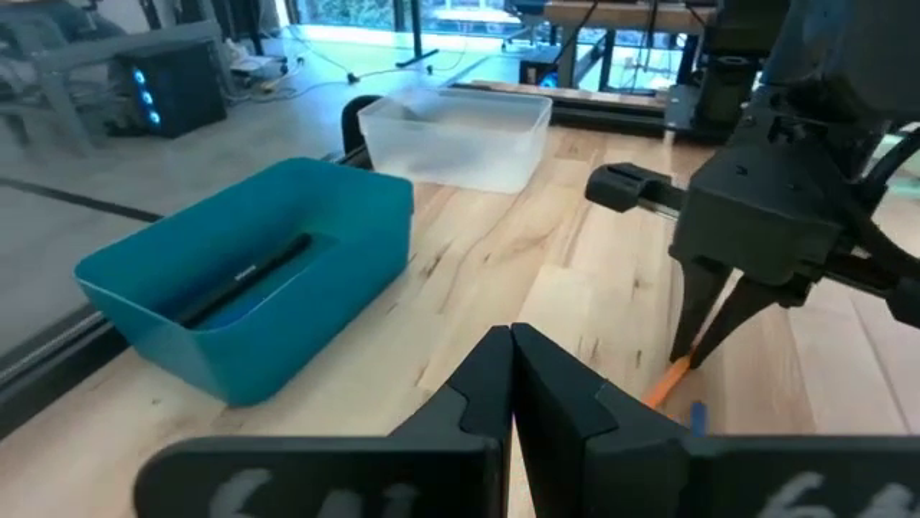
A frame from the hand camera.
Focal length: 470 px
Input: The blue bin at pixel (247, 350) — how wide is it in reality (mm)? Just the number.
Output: 190
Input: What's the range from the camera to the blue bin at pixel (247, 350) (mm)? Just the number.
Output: 237
